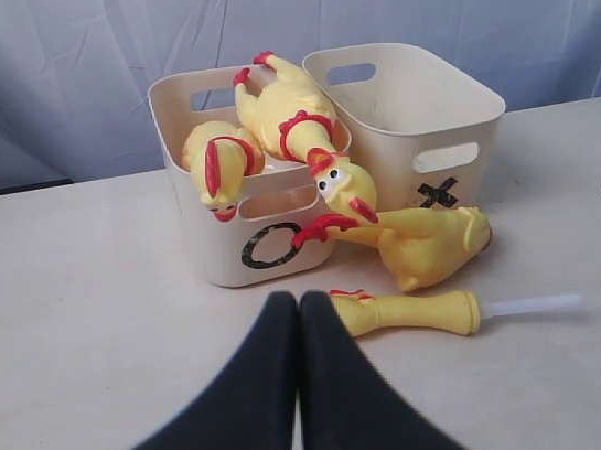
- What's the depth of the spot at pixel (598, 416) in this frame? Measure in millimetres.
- 466 mm
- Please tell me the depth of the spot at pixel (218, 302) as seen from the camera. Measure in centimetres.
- 55.5 cm
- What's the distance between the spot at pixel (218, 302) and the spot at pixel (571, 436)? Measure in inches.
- 12.9 in
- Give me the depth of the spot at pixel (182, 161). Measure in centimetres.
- 55.2 cm
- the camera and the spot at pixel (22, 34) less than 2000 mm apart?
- yes
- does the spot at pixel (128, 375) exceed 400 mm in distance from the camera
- yes
